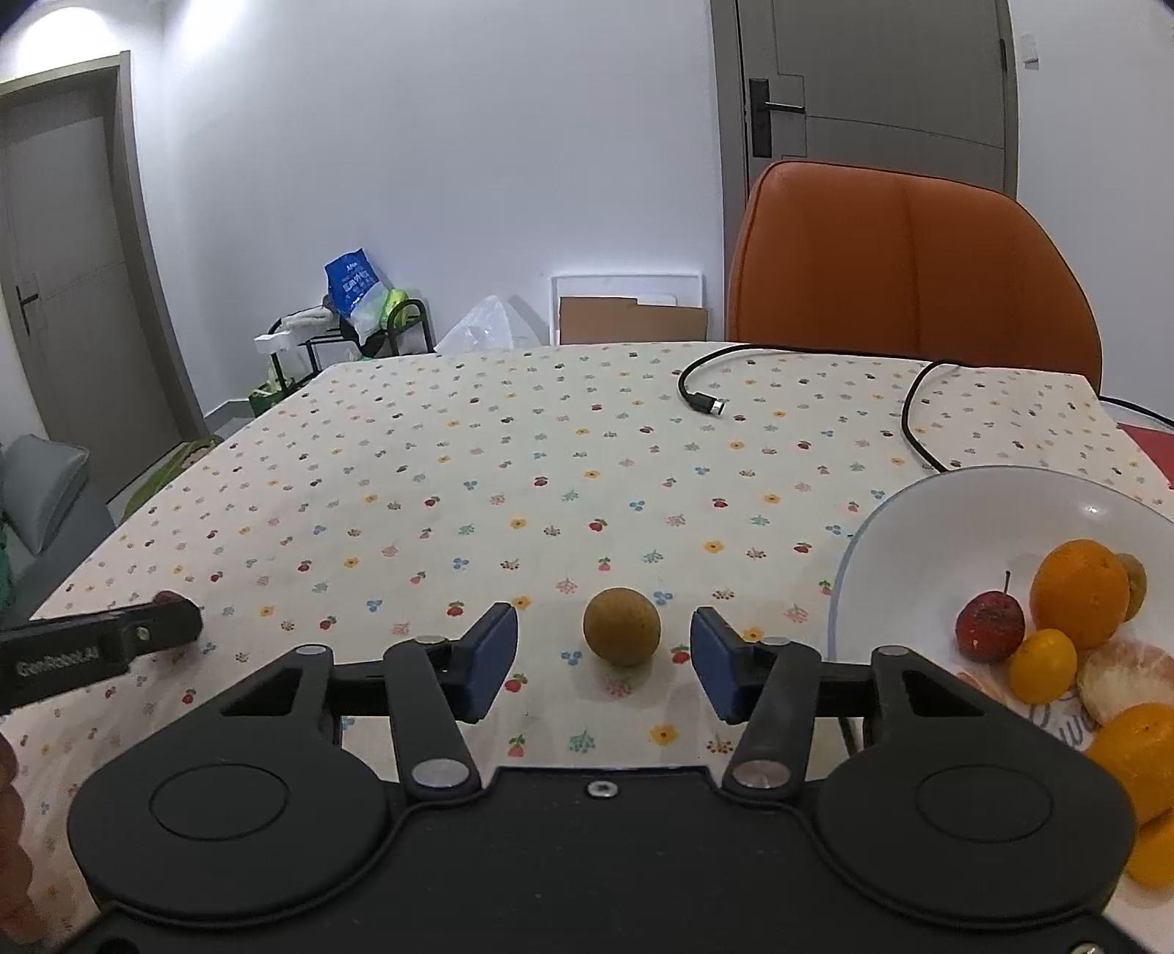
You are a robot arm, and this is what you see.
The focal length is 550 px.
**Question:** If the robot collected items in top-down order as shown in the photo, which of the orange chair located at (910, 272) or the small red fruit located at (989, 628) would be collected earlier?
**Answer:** The orange chair

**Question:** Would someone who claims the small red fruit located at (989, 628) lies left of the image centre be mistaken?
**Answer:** Yes

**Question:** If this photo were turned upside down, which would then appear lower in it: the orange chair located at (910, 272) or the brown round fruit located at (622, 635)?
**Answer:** The orange chair

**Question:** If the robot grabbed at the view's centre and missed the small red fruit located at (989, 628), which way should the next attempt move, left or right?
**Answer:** Right

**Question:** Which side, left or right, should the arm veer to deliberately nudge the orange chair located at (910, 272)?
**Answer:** Right

